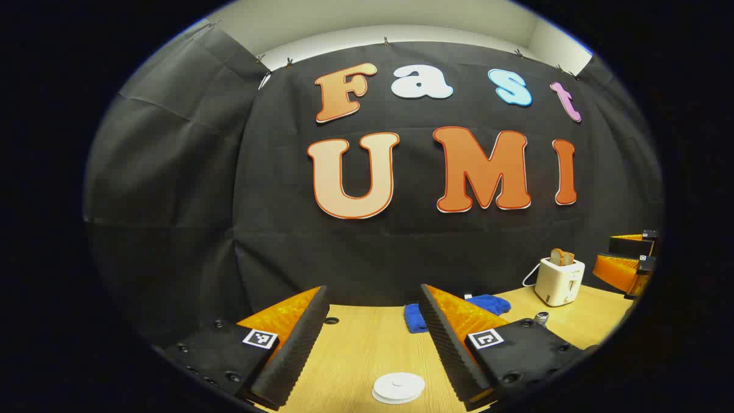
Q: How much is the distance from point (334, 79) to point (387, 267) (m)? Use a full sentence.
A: The straight-line distance between point (334, 79) and point (387, 267) is 0.873 meters.
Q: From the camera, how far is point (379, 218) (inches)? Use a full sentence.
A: Seen from the camera, point (379, 218) lies at a depth of 24.7 inches.
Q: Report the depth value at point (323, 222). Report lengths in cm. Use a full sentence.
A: Measured from the camera, point (323, 222) is 66.0 centimeters away.
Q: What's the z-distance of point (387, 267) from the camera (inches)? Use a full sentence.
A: The distance between the lens and point (387, 267) is 24.8 inches.
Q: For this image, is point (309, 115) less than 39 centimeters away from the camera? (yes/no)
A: no
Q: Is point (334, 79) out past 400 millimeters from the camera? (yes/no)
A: yes
